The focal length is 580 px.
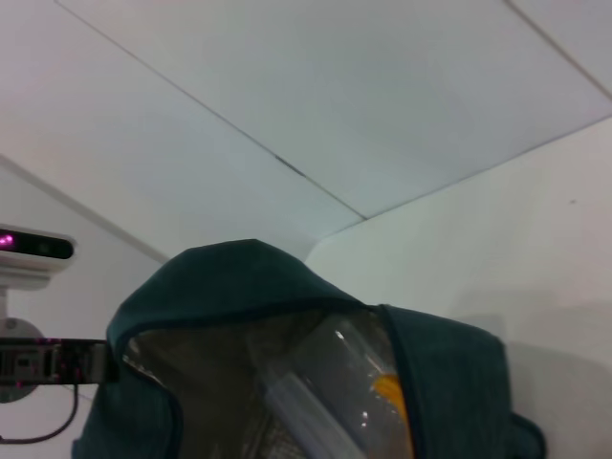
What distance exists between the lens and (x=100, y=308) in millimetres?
1368

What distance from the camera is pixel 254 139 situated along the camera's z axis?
2.293 feet

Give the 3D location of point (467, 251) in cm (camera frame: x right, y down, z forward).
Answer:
(13.8, 1.7, 51.7)

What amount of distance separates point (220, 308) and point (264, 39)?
0.326 meters

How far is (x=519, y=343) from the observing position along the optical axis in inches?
15.37

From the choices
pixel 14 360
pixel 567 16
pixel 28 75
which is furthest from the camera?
pixel 28 75

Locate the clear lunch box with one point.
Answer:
[325, 383]

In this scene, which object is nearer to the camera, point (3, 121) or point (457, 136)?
point (457, 136)

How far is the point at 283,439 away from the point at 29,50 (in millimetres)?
639

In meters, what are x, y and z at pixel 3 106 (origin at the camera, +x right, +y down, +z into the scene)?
(-0.503, -0.204, 0.952)

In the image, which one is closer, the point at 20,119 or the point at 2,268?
the point at 2,268

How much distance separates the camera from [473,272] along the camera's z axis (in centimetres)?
48.8

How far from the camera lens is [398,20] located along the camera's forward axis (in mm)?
459

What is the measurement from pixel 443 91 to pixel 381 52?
0.210ft

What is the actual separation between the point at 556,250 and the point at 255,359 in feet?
0.755

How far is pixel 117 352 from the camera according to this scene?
0.938 feet

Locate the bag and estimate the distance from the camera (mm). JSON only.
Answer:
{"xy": [221, 277], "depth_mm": 312}

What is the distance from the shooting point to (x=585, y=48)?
0.411 metres

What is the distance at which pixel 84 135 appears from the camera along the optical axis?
90.9cm
